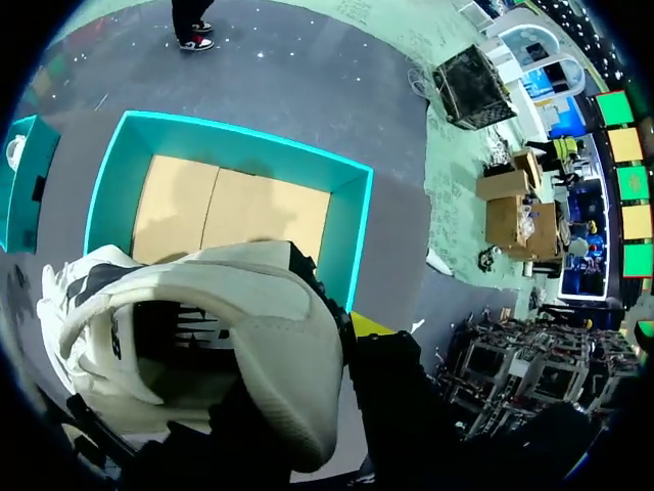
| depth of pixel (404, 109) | 1.46 meters |
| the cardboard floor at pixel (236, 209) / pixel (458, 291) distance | 1.94 meters |
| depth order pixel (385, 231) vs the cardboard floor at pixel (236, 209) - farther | Pixel (385, 231) |
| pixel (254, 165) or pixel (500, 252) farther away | Pixel (500, 252) |
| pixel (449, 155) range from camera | 1.66 meters |
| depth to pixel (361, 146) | 1.29 meters |
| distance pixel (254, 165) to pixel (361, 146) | 1.12 meters |
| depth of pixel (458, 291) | 1.67 meters |
